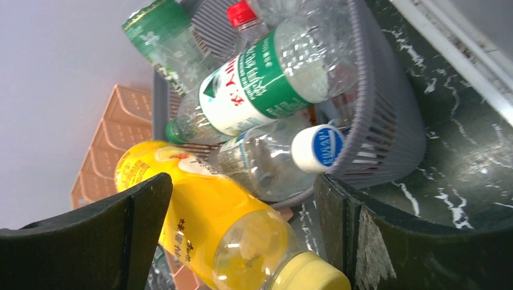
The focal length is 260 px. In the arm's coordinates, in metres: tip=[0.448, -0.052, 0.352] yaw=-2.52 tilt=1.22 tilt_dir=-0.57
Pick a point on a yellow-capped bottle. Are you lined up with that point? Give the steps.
Yellow-capped bottle: at (227, 235)
Spot straight below the gripper: (307, 181)
Gap right in the image ≈ 0.015 m (as if seen from straight overhead; perspective puts the point's pixel left of the landing spot)
Gap up in the image ≈ -0.028 m
Image right, in the arm's axes = (cos(yaw), sin(yaw)) = (cos(-2.52), sin(-2.52)) = (-0.813, -0.582)
Image up, in the arm's axes = (-sin(yaw), cos(yaw)) = (0.582, -0.813)
Move = gap right × image right + gap up × image up = 0.015 × (-0.813, -0.582) + (-0.028) × (0.582, -0.813) = (-0.028, 0.014) m
Target = tip + move = (0.448, -0.052) + (-0.028, 0.014) = (0.420, -0.038) m
Length of the move = √((-0.028)² + 0.014²) = 0.031 m
Lined up (within 0.02 m)? 0.031 ≥ 0.02, so no
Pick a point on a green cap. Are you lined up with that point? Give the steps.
Green cap: at (172, 131)
Spot straight below the gripper: (307, 181)
Gap right in the image ≈ -0.141 m
Gap up in the image ≈ 0.057 m
Image right, in the arm's axes = (cos(yaw), sin(yaw)) = (cos(-2.52), sin(-2.52)) = (-0.813, -0.582)
Image up, in the arm's axes = (-sin(yaw), cos(yaw)) = (0.582, -0.813)
Move = gap right × image right + gap up × image up = -0.141 × (-0.813, -0.582) + 0.057 × (0.582, -0.813) = (0.148, 0.036) m
Target = tip + move = (0.448, -0.052) + (0.148, 0.036) = (0.596, -0.016) m
Length of the move = √(0.148² + 0.036²) = 0.152 m
Lined up (within 0.02 m)? 0.152 ≥ 0.02, so no
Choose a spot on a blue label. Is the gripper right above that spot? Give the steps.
Blue label: at (328, 142)
Spot straight below the gripper: (307, 181)
Gap right in the image ≈ 0.032 m
Gap up in the image ≈ 0.023 m
Image right, in the arm's axes = (cos(yaw), sin(yaw)) = (cos(-2.52), sin(-2.52)) = (-0.813, -0.582)
Image up, in the arm's axes = (-sin(yaw), cos(yaw)) = (0.582, -0.813)
Move = gap right × image right + gap up × image up = 0.032 × (-0.813, -0.582) + 0.023 × (0.582, -0.813) = (-0.013, -0.037) m
Target = tip + move = (0.448, -0.052) + (-0.013, -0.037) = (0.435, -0.089) m
Length of the move = √((-0.013)² + (-0.037)²) = 0.039 m
Lined up (within 0.02 m)? 0.039 ≥ 0.02, so no
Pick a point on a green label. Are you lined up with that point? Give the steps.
Green label: at (274, 99)
Spot straight below the gripper: (307, 181)
Gap right in the image ≈ -0.004 m
Gap up in the image ≈ 0.057 m
Image right, in the arm's axes = (cos(yaw), sin(yaw)) = (cos(-2.52), sin(-2.52)) = (-0.813, -0.582)
Image up, in the arm's axes = (-sin(yaw), cos(yaw)) = (0.582, -0.813)
Move = gap right × image right + gap up × image up = -0.004 × (-0.813, -0.582) + 0.057 × (0.582, -0.813) = (0.036, -0.044) m
Target = tip + move = (0.448, -0.052) + (0.036, -0.044) = (0.484, -0.096) m
Length of the move = √(0.036² + (-0.044)²) = 0.057 m
Lined up (within 0.02 m)? 0.057 ≥ 0.02, so no
